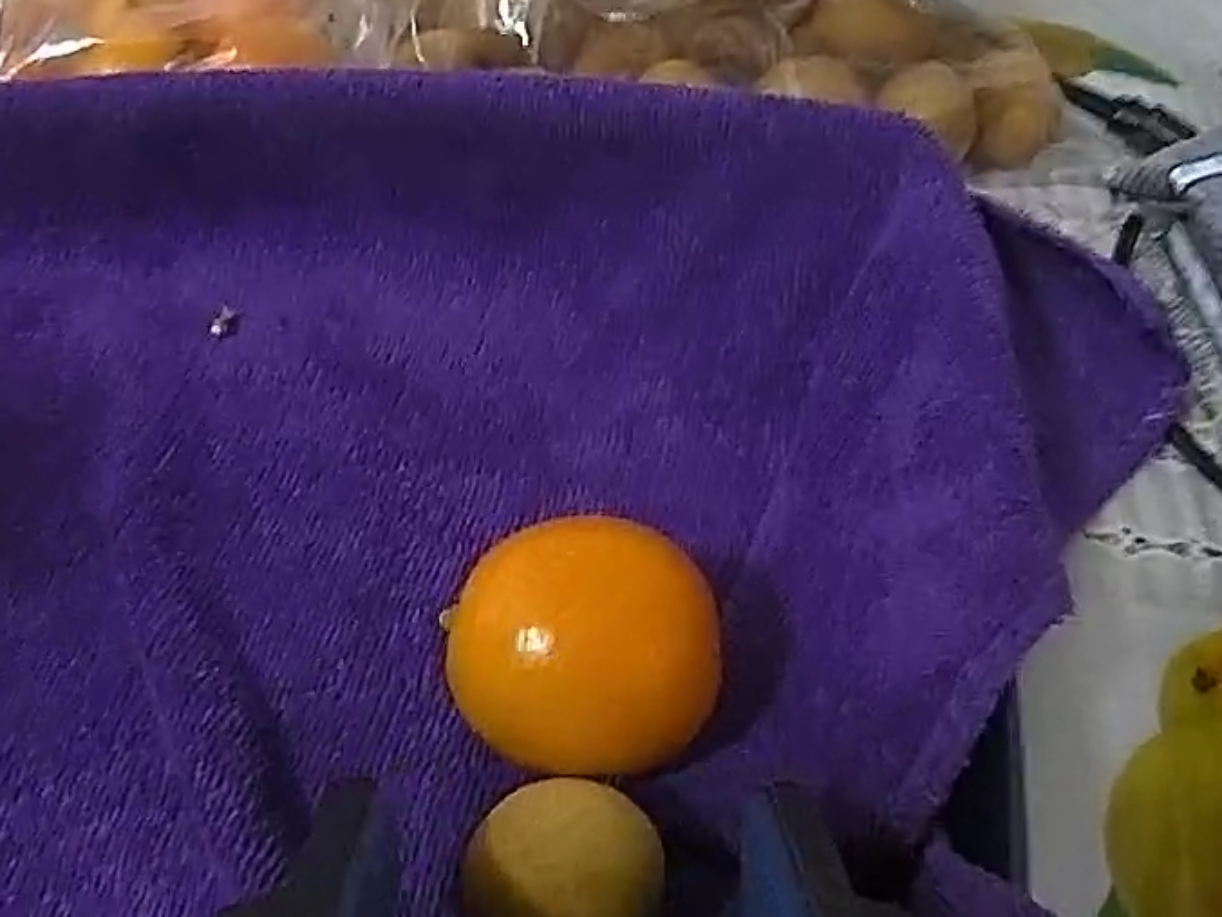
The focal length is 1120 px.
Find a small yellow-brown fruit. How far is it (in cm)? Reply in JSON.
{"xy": [563, 876], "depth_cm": 11.7}
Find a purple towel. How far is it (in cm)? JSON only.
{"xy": [112, 456], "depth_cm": 18.1}
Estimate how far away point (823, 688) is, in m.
0.138
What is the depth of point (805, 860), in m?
0.096
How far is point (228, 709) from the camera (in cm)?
15.1
